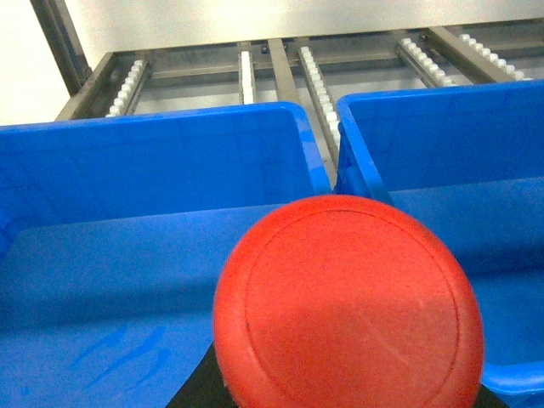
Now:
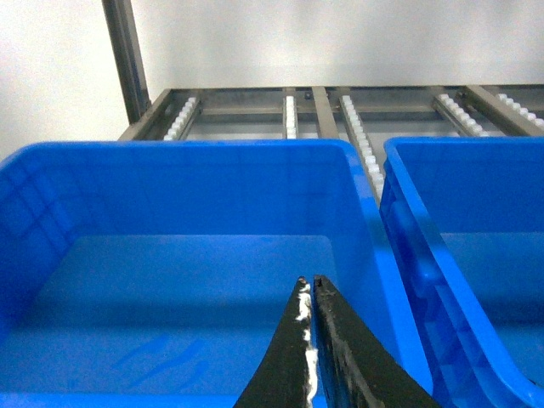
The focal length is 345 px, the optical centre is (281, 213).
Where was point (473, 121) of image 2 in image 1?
[435, 67]
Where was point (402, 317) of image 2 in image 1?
hidden
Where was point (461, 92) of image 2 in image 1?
[423, 35]
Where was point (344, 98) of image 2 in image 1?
[303, 49]
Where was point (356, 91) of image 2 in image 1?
[316, 41]
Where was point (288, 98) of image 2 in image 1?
[243, 53]
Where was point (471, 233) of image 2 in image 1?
[433, 187]
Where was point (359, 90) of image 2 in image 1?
[319, 39]
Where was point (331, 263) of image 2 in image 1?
hidden
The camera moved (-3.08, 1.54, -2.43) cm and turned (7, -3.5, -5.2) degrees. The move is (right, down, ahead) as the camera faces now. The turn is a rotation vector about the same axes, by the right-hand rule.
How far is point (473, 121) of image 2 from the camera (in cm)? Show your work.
In image 1: (435, 67)
Lens distortion: small
Corrected for the turn = (435, 67) rotated by (-7, 3.5, 5.2) degrees = (465, 126)
Shift in x = 465 - 473 = -8 px, too small to triangulate
Depth: about 85.8 cm
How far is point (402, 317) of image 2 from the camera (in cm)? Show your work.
In image 1: hidden, so can't triangulate
Depth: about 23.5 cm
